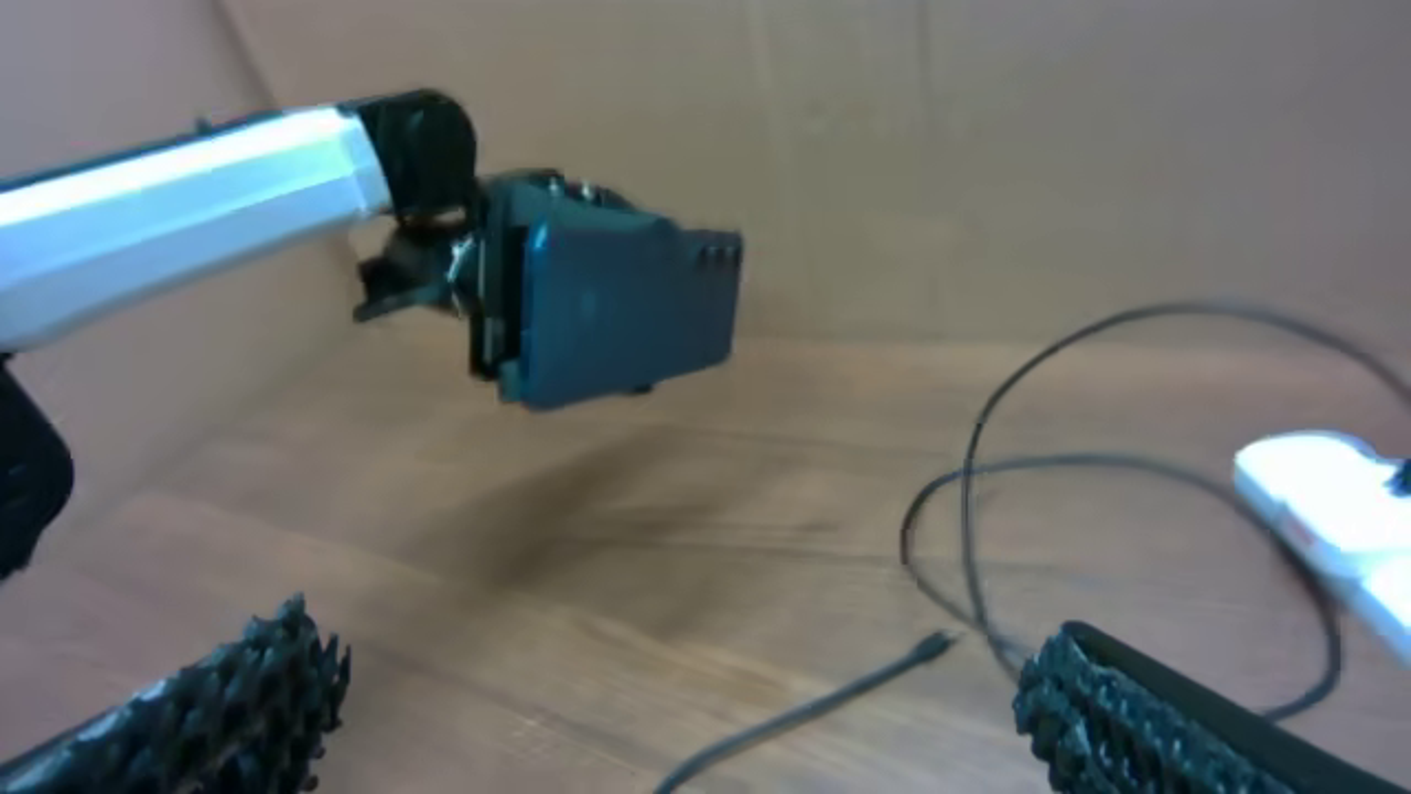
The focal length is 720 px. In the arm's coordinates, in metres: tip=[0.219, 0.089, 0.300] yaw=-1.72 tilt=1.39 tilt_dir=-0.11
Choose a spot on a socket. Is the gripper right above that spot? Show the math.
Socket: pixel (1323, 490)
Spot straight below the gripper: below the picture
Error right in the picture ≈ 0.281 m
Error up in the picture ≈ 0.224 m
Picture right, in the arm's axes = (cos(yaw), sin(yaw)) = (cos(-1.72), sin(-1.72)) = (-0.149, -0.989)
Picture up, in the arm's axes = (-sin(yaw), cos(yaw)) = (0.989, -0.149)
Move = error right * picture right + error up * picture up = 0.281 * (-0.149, -0.989) + 0.224 * (0.989, -0.149) = (0.180, -0.311) m
Target = tip + move = (0.219, 0.089) + (0.180, -0.311) = (0.399, -0.222) m
Length of the move = sqrt(0.180^2 + (-0.311)^2) = 0.359 m
Lined up (within 0.02 m)? 0.359 >= 0.02, so no
